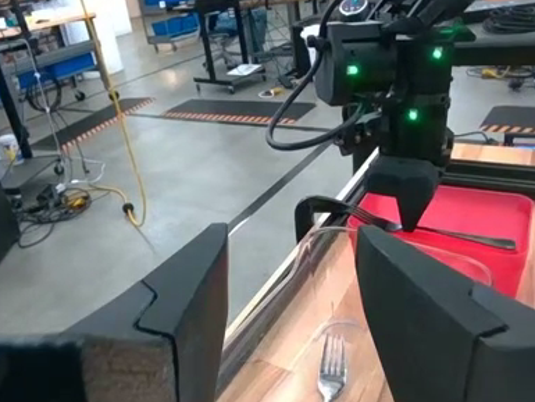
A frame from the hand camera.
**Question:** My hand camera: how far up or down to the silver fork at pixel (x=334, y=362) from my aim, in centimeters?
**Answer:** Down by 26.2 cm.

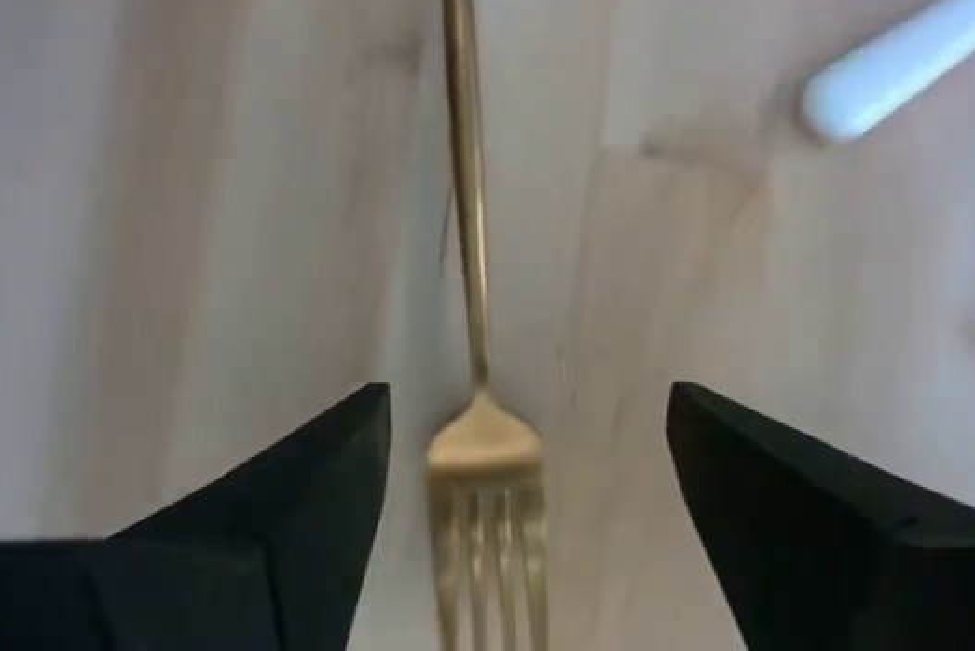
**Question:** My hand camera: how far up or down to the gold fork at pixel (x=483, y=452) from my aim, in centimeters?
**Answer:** Down by 2.0 cm.

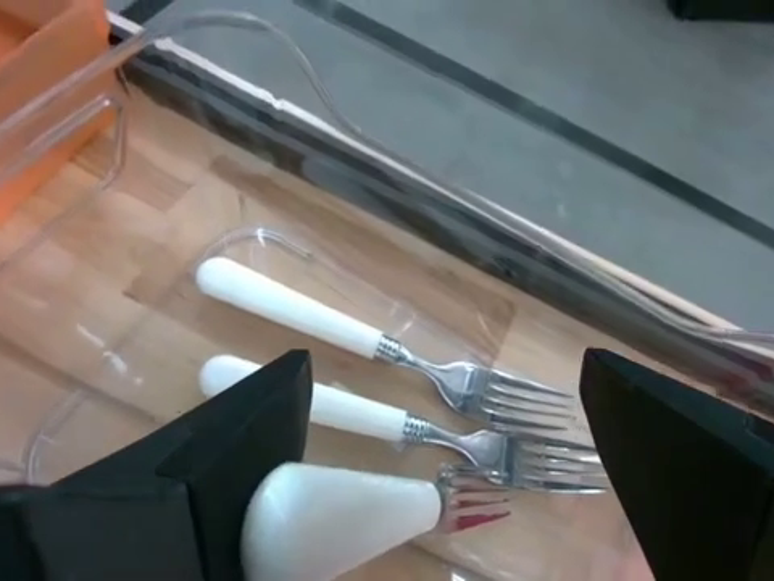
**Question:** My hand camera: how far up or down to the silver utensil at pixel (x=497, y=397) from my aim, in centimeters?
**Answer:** Down by 7.6 cm.

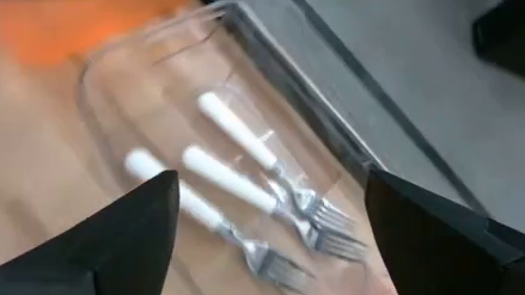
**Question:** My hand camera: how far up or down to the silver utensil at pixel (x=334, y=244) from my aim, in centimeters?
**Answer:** Down by 15.7 cm.

